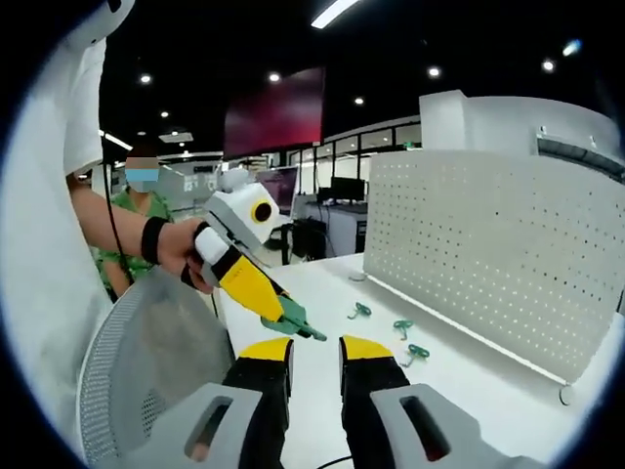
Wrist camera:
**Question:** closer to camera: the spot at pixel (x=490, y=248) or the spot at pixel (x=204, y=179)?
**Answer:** The spot at pixel (x=490, y=248).

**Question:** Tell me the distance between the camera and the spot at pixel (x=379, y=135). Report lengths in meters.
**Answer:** Depth: 3.92 m.

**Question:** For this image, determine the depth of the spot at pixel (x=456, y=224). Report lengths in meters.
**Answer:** Approximately 0.35 m.

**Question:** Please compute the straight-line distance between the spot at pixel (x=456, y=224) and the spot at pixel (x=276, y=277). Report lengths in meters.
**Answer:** 0.50 m or so.

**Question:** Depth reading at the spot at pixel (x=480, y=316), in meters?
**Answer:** I'd say 0.30 m.

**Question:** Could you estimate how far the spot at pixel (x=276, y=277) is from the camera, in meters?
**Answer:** Its depth is about 0.60 m.

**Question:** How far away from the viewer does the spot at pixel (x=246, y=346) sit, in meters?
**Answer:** Looks like 0.32 m.

